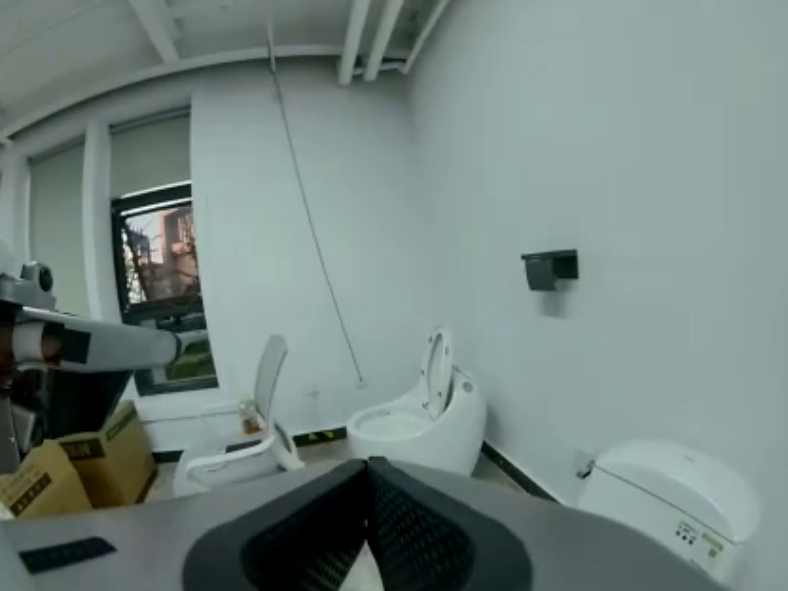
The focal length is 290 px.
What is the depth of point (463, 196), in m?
1.391
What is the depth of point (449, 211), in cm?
155.1
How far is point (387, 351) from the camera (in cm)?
189.3
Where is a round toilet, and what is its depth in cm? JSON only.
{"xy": [432, 425], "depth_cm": 113.9}
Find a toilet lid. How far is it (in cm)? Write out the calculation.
Pixel: (436, 381)
Edge pixels: (436, 330), (436, 417)
Apparent size = 417 - 330 = 87 px
Physical size ≈ 40.1 cm
Distance from the camera = focal length * physical size / apparent size = 290 * 40.1 / 87 = 133.7 cm
